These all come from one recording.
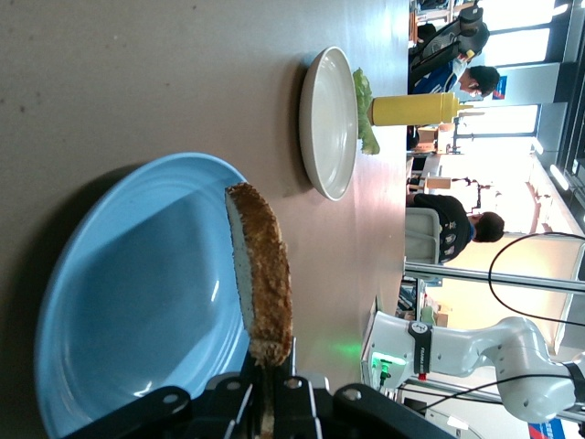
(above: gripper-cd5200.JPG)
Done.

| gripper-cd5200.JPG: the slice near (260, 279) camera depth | 12.8 cm. |
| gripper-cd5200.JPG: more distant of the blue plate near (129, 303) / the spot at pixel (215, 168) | The spot at pixel (215, 168). |
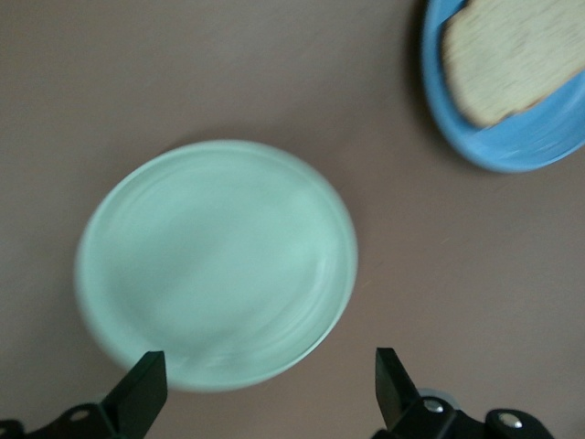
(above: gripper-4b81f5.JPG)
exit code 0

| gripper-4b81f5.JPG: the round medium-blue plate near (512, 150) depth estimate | 30.1 cm. |
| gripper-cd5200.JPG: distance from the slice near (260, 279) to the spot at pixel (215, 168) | 14.3 cm. |
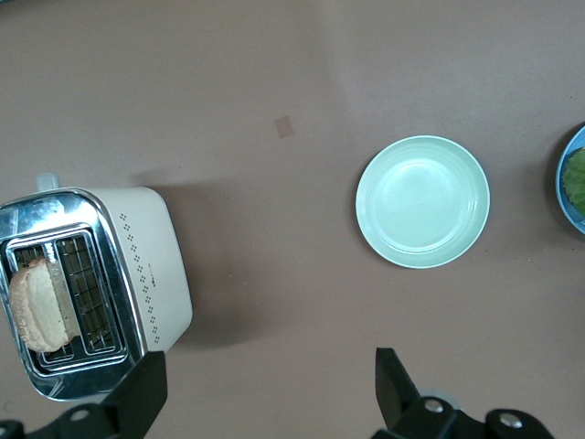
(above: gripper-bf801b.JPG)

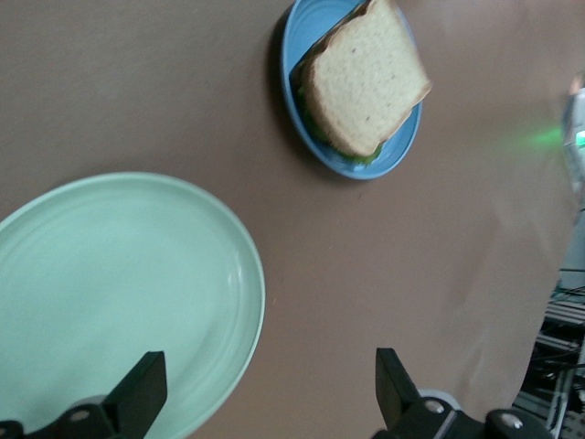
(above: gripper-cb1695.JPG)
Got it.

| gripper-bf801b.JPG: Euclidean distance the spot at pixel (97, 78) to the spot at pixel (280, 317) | 48.5 cm. |
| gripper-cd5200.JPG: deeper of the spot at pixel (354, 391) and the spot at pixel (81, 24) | The spot at pixel (81, 24). |
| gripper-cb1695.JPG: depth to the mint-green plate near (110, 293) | 25.0 cm. |
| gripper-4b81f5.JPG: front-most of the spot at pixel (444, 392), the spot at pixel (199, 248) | The spot at pixel (199, 248). |
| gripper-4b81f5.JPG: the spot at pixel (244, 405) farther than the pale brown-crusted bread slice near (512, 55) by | 8.5 cm. |
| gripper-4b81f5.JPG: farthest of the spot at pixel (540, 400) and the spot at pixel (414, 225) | The spot at pixel (540, 400). |
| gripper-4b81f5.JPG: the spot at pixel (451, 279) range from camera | 35.1 cm. |
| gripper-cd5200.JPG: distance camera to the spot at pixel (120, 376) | 19.9 cm. |
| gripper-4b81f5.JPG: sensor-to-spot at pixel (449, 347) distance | 37.9 cm. |
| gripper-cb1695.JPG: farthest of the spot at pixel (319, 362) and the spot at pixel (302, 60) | The spot at pixel (319, 362). |
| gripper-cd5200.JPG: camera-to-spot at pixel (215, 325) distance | 28.4 cm. |
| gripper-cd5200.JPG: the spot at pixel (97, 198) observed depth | 19.1 cm. |
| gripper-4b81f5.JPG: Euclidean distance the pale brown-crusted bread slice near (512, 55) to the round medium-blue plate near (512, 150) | 8.0 cm. |
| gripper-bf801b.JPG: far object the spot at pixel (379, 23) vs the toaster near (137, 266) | The spot at pixel (379, 23). |
